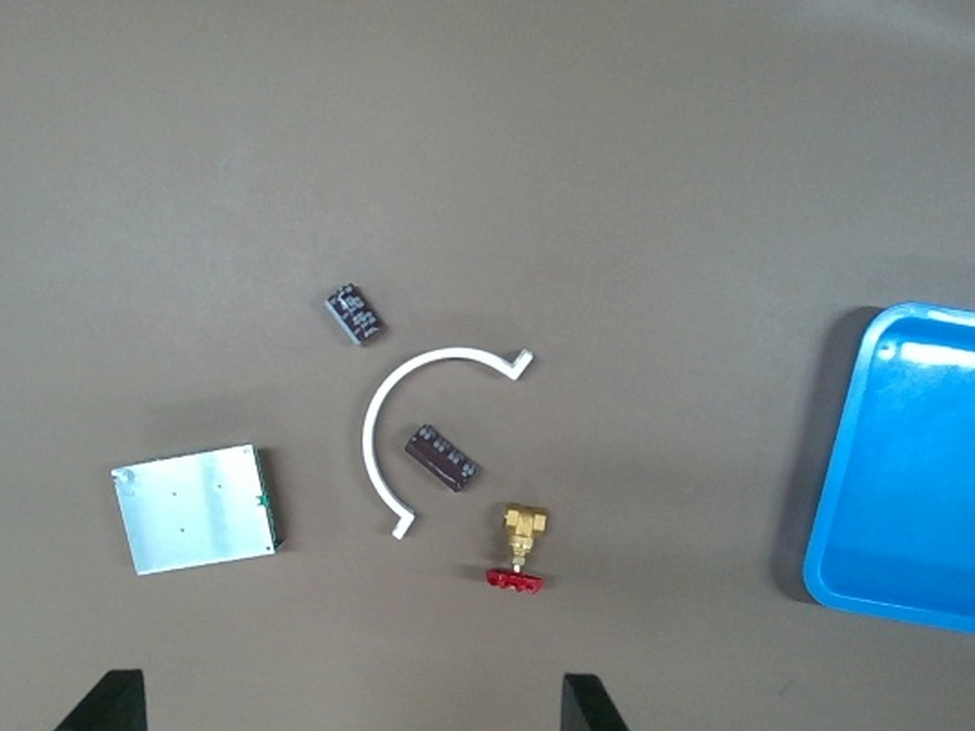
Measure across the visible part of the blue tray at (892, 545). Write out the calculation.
Physical size ≈ 26.1 cm
Edges: (889, 310), (889, 617)
Size in pixels = 617 - 310 = 307 px
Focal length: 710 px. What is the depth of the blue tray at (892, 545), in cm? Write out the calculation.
Distance from the camera = focal length × physical size / size in pixels = 710 × 26.1 / 307 = 60.4 cm
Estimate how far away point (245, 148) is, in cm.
61.3
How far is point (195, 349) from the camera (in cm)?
64.0
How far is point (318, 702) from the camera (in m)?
0.681
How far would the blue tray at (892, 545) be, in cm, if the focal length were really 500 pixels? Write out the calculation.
Distance from the camera = focal length × physical size / size in pixels = 500 × 26.1 / 307 = 42.5 cm
